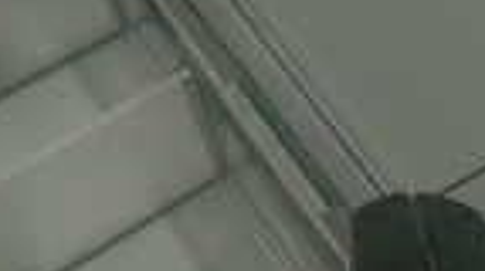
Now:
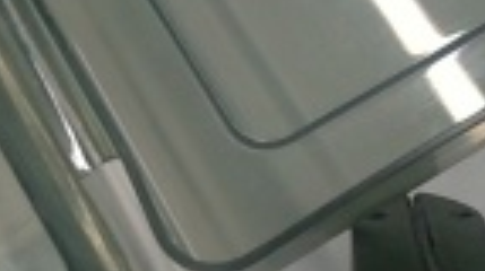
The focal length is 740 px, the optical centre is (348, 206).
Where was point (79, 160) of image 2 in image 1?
[321, 199]
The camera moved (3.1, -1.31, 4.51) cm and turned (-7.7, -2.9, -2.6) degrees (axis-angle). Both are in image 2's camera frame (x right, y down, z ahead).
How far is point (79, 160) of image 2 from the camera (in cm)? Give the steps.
In image 1: (321, 199)
Lens distortion: small
Without the rotation = (321, 199) rotated by (7.7, 2.9, 2.6) degrees = (361, 98)
Shift in x = 361 − 79 = 282 px
Pixels from centre = 361 − 348 = 13 px
Depth = (focal length × move right − pixels from centre × move ahead) / shift = (740 × 3.1 − 13 × 4.51) / 282 = (2294 − 58.63) / 282 = 2235.37 / 282 = 7.9 cm
